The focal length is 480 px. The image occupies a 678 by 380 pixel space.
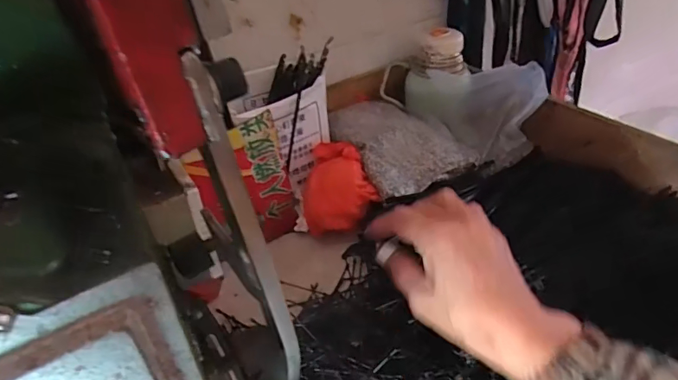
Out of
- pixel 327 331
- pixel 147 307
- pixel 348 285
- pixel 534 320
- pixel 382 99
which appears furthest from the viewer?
pixel 382 99

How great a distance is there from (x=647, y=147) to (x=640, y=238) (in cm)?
11.4

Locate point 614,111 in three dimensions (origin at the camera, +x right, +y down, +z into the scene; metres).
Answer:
(0.602, -0.171, 1.049)

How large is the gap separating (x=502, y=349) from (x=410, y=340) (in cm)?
13.1

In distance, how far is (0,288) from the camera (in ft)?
0.440

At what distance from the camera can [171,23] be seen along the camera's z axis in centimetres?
48.8

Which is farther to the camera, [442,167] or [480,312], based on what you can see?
[442,167]

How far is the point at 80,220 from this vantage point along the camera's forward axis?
0.549 ft

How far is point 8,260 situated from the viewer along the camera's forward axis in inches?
5.45

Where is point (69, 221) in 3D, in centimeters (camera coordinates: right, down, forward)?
(-9.3, 1.1, 16.5)

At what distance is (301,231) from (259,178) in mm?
86

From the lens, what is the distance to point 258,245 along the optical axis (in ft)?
0.649

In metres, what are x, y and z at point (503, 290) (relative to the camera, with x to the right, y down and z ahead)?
(0.102, 0.062, 0.298)

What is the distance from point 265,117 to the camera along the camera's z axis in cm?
50.0

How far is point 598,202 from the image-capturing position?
419 mm

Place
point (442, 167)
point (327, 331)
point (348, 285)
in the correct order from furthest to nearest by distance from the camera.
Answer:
1. point (442, 167)
2. point (348, 285)
3. point (327, 331)

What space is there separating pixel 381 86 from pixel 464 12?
0.162 m

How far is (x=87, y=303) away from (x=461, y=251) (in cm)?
22.1

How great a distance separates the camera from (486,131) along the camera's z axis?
582 millimetres

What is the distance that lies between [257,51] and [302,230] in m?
0.217

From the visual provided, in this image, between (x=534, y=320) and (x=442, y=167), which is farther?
(x=442, y=167)

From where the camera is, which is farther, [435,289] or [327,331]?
[327,331]

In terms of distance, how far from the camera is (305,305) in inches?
18.51
